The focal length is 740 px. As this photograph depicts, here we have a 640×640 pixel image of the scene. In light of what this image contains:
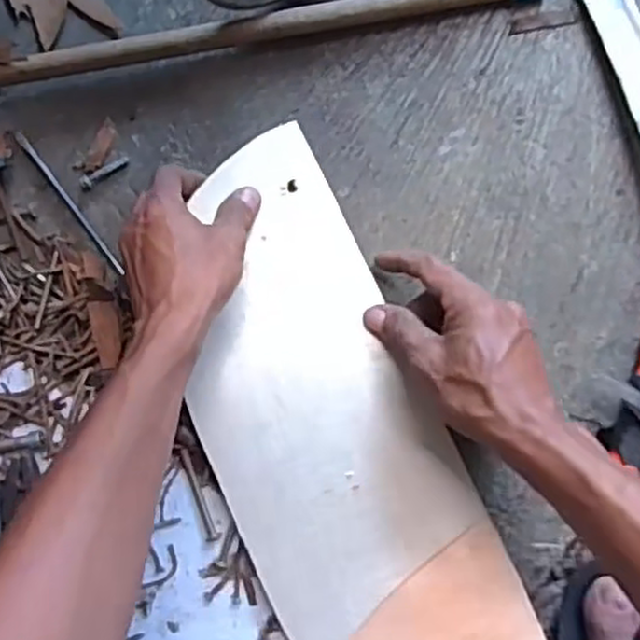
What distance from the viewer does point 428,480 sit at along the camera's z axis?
52.2 centimetres

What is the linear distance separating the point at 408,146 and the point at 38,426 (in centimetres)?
33.3

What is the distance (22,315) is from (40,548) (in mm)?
235

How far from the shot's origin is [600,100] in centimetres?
52.5

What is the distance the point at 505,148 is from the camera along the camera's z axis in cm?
53.0

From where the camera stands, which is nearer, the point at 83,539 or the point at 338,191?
the point at 83,539

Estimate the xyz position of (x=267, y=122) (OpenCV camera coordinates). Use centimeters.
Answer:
(-3.9, -14.3, 52.7)

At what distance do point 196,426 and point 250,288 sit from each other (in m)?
0.104

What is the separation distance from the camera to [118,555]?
0.359 meters

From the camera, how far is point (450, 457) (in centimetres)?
52.3

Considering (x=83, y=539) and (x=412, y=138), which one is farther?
(x=412, y=138)

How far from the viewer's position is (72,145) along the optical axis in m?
0.527

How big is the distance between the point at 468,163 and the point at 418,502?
0.234 metres

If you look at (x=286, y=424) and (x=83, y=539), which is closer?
(x=83, y=539)

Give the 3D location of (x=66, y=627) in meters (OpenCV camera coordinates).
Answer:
(-0.114, 0.137, 0.328)

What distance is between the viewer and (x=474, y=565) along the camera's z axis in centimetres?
52.2

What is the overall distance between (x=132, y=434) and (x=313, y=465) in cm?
16.9

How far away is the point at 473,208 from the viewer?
53.2cm

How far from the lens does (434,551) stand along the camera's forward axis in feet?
1.711

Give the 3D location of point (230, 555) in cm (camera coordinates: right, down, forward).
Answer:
(-6.6, 16.6, 53.4)

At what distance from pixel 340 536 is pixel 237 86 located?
324 mm
